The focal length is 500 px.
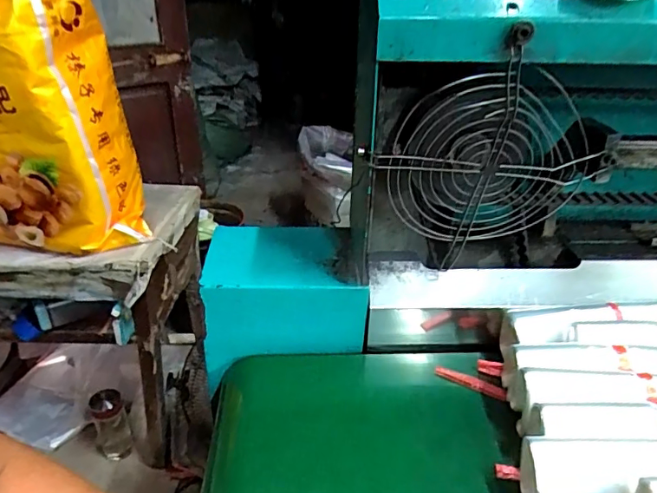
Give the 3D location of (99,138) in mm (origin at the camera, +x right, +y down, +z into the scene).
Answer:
(-396, -186, 859)

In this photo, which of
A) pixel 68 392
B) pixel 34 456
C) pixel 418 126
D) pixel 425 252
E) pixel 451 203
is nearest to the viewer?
pixel 34 456

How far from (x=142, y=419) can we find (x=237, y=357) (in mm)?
869

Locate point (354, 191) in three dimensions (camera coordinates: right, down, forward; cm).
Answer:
(2.5, -5.2, 47.3)

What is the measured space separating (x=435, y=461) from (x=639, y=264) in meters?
0.30

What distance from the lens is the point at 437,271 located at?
20.27 inches

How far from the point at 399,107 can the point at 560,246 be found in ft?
0.80

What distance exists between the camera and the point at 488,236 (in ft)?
1.60

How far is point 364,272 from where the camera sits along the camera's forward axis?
0.50 metres

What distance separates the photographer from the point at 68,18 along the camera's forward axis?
76.4 cm

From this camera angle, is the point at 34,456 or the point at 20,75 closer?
the point at 34,456

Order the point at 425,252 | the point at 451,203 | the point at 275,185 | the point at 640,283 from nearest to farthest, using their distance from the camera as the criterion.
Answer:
1. the point at 451,203
2. the point at 640,283
3. the point at 425,252
4. the point at 275,185

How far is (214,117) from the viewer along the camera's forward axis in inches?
111.34

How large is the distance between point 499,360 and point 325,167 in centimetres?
150.1

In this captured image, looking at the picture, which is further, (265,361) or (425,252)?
(425,252)

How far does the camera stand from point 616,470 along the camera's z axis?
0.36m

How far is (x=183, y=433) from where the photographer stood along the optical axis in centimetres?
110.6

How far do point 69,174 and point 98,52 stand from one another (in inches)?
8.41

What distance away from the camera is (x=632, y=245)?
557mm

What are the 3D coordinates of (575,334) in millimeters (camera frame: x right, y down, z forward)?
(231, 82, 466)

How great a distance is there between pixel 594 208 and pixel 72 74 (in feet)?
2.59

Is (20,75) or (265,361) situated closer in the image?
(265,361)

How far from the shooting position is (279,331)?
1.714 ft
